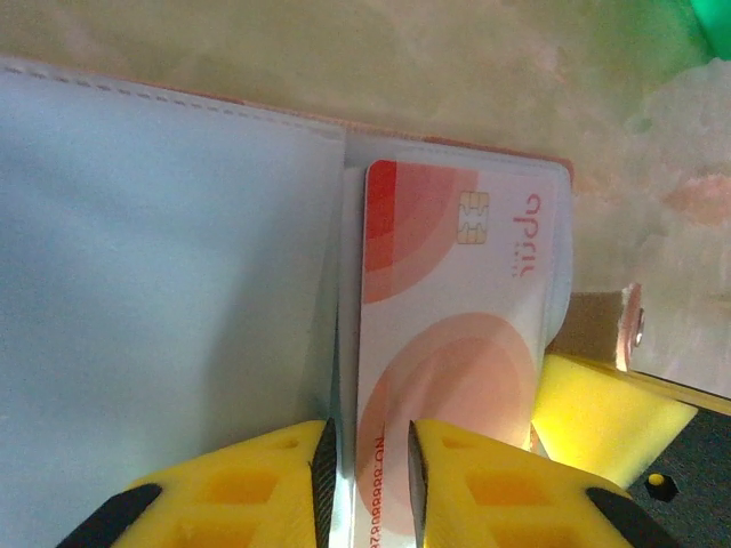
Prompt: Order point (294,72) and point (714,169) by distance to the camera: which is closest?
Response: Point (294,72).

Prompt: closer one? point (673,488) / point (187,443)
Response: Point (187,443).

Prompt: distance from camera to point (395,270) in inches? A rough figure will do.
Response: ~4 inches.

